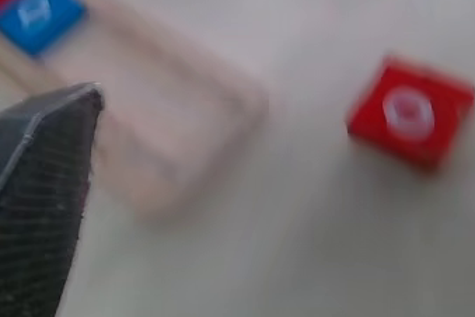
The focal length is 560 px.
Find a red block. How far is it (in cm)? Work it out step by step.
Pixel: (415, 105)
Edge pixels: (367, 92), (457, 130)
Size in the image = √((457 - 367)² + (130 - 92)²) = 98 px
Physical size ≈ 2.8 cm
Distance = focal length × physical size / size in the image = 560 × 2.8 / 98 = 16.0 cm
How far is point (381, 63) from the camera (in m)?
0.185
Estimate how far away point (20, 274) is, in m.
0.067
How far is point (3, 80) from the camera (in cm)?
21.8
